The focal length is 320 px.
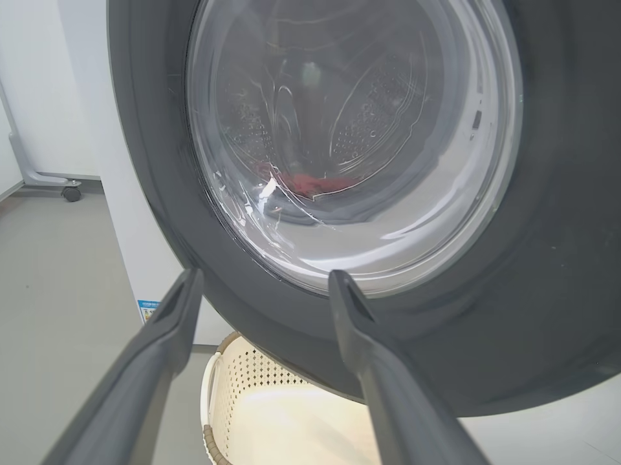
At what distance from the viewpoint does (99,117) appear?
329 mm

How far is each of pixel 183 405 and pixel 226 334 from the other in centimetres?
12.9

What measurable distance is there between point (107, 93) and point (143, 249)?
0.713 ft

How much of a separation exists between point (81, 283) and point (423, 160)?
749mm

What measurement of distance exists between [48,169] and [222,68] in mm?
905

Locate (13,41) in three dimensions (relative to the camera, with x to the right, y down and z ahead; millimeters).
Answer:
(-750, -490, 671)

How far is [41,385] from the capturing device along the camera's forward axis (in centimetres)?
47.2

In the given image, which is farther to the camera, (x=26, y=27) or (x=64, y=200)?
(x=64, y=200)

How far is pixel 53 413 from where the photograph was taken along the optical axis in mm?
442

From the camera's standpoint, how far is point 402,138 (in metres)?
0.41

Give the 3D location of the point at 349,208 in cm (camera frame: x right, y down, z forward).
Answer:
(5.2, -3.1, 43.6)

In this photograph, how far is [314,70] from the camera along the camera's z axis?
371 millimetres

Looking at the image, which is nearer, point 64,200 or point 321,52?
point 321,52

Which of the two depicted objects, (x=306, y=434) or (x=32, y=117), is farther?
(x=32, y=117)

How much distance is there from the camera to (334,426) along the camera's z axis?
49.8 cm

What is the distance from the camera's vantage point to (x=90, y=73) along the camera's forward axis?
304 mm

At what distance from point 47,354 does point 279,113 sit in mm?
596

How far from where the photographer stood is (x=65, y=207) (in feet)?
2.95

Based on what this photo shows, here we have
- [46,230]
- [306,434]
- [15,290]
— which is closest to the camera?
[306,434]

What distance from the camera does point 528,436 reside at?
0.54 metres

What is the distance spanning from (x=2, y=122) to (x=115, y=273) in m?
0.58

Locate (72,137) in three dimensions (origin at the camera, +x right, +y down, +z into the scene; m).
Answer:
(-0.696, -0.280, 0.828)

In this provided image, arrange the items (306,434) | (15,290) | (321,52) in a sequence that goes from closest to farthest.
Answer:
(321,52), (306,434), (15,290)
